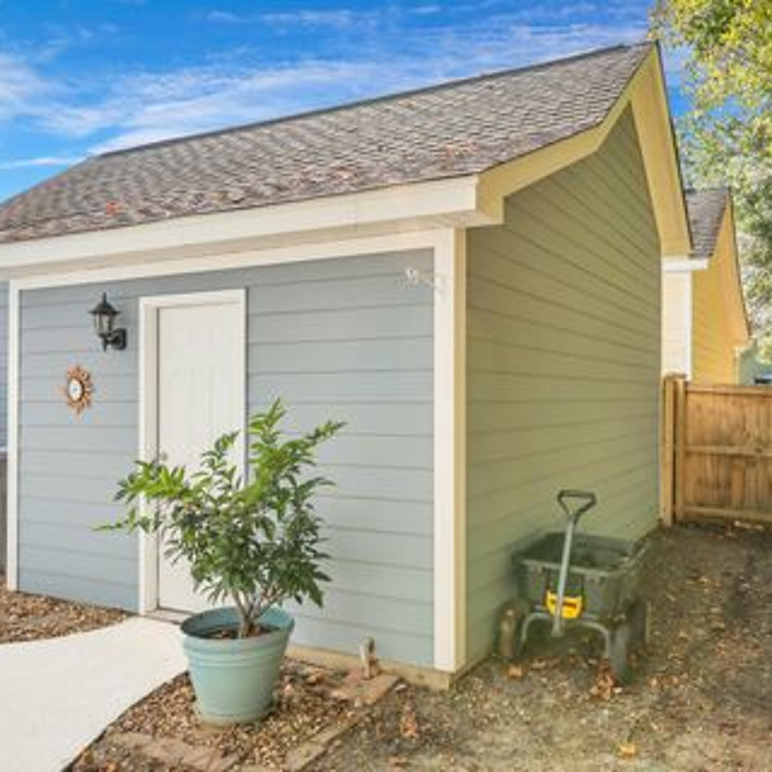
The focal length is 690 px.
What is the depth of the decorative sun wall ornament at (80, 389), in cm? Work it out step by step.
Endpoints: (80, 364), (77, 414)
Physical span: about 37.5 cm
Span in the image = sqrt((80 - 77)^2 + (414 - 364)^2) = 50 px
Depth = focal length * physical span / span in the image = 690 * 37.5 / 50 = 517.5 cm
